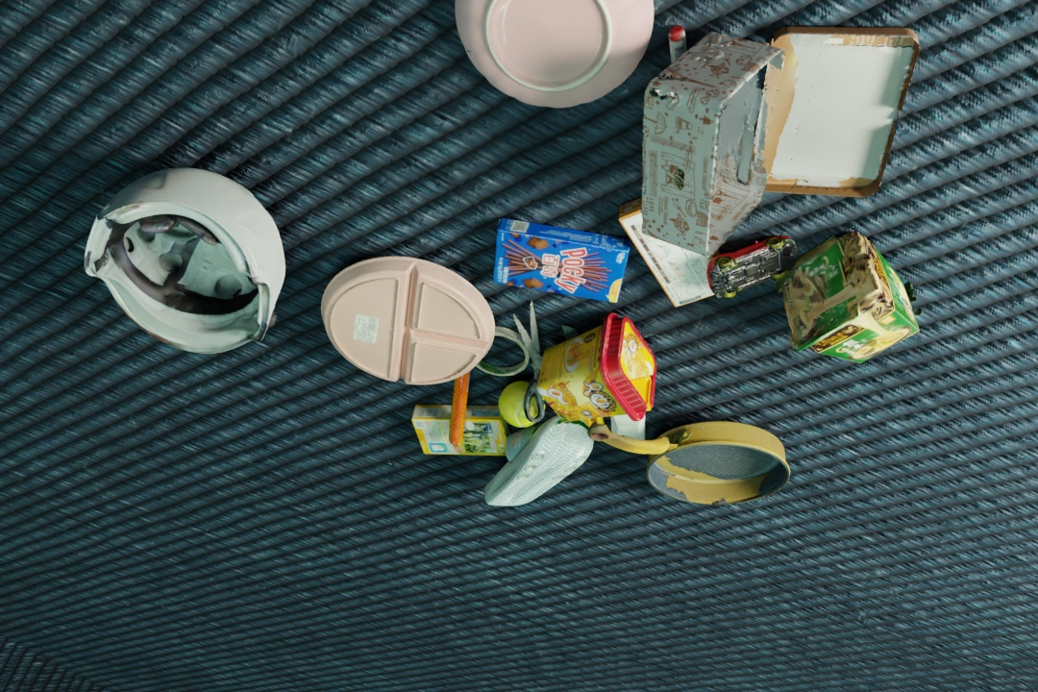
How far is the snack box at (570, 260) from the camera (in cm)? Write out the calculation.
Endpoints: (495, 250), (625, 271)
True size ≈ 15.8 cm
Apparent size = sqrt((625 - 495)^2 + (271 - 250)^2) = 132 px
Focal length ≈ 880 px
Distance from the camera = focal length * true size / apparent size = 880 * 15.8 / 132 = 105.3 cm
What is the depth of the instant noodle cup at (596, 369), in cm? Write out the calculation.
Endpoints: (536, 379), (656, 379)
True size ≈ 15.3 cm
Apparent size = 656 - 536 = 120 px
Distance from the camera = focal length * true size / apparent size = 880 * 15.3 / 120 = 112.2 cm
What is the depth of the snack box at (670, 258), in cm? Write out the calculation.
Endpoints: (636, 199), (701, 299)
True size ≈ 13.8 cm
Apparent size = sqrt((701 - 636)^2 + (299 - 199)^2) = 119 px
Distance from the camera = focal length * true size / apparent size = 880 * 13.8 / 119 = 102.1 cm
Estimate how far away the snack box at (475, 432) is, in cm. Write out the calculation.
Endpoints: (412, 423), (506, 426)
True size ≈ 14.2 cm
Apparent size = sqrt((506 - 412)^2 + (426 - 423)^2) = 94 px
Distance from the camera = focal length * true size / apparent size = 880 * 14.2 / 94 = 132.9 cm
